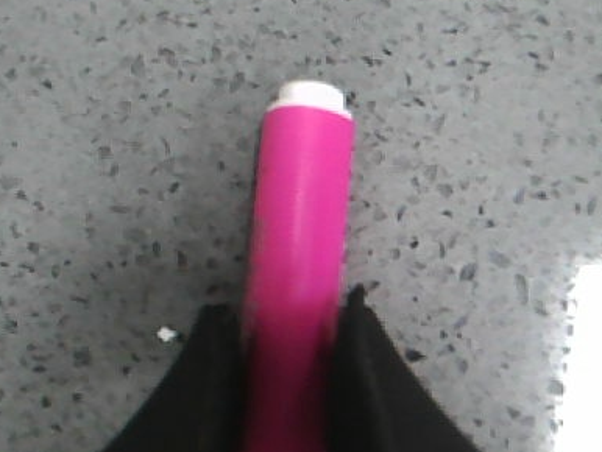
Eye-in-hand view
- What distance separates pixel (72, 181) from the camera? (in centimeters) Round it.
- I'd say 14 cm.
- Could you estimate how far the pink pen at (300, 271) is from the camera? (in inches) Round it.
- The depth is 4 in.
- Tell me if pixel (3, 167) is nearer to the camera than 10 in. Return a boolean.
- true
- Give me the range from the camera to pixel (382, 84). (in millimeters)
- Pixel (382, 84) sits about 140 mm away.
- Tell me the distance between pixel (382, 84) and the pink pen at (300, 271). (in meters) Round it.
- I'd say 0.04 m.
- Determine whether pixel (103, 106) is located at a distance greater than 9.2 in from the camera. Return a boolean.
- false
